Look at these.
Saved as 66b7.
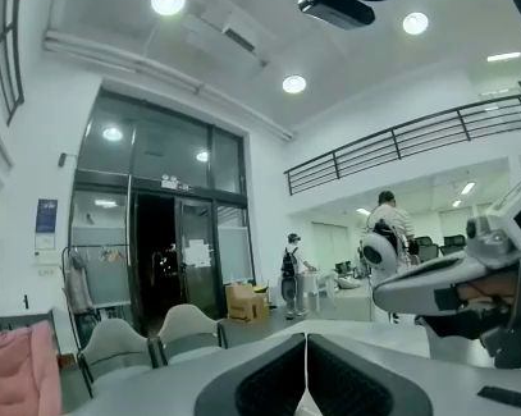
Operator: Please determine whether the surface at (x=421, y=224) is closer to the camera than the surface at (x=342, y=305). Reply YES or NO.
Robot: NO
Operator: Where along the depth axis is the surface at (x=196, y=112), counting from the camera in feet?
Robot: 14.6 ft
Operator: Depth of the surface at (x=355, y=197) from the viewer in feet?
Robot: 14.9 ft
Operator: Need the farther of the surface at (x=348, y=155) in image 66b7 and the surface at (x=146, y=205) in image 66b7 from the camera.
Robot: the surface at (x=348, y=155) in image 66b7
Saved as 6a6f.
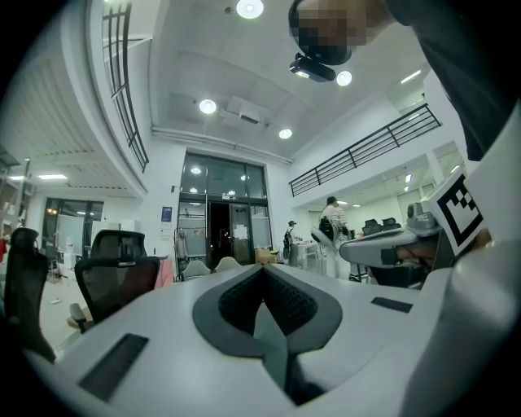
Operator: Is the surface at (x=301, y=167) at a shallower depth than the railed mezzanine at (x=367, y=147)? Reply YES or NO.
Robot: NO
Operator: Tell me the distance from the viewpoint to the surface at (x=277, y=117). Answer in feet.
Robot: 15.3 ft
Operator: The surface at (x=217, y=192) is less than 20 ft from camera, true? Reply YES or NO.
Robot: YES
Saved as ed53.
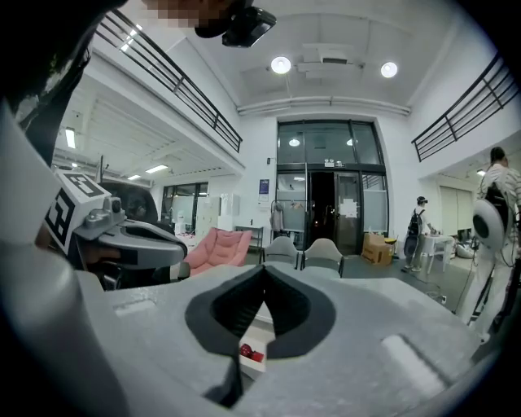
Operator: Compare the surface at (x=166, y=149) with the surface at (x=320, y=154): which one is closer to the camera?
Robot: the surface at (x=166, y=149)
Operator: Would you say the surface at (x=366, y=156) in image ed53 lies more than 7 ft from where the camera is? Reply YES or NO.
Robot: YES
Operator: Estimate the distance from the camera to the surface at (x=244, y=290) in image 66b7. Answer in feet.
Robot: 12.2 ft
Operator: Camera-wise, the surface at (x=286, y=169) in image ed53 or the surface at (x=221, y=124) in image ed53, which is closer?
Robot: the surface at (x=221, y=124) in image ed53
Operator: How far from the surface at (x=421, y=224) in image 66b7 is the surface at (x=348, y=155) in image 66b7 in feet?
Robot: 15.7 ft
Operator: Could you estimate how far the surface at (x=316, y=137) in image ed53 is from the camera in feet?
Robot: 12.2 ft
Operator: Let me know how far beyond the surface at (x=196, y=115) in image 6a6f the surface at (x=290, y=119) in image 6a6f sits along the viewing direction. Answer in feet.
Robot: 2.7 ft
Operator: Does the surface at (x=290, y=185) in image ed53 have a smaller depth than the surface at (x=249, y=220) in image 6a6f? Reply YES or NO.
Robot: YES
